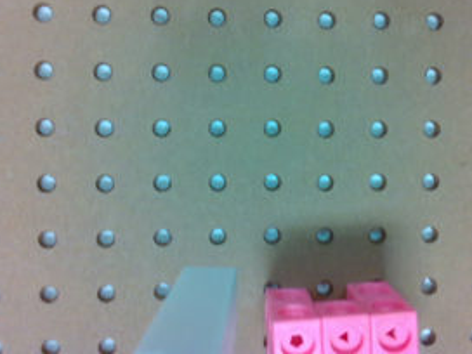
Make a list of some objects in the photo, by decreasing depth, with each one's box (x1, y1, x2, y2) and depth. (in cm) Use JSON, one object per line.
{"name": "pink plastic block", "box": [347, 281, 418, 354], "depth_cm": 21.7}
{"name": "pink plastic block", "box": [266, 288, 323, 354], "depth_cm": 21.7}
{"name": "pink plastic block", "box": [314, 300, 371, 354], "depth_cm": 21.4}

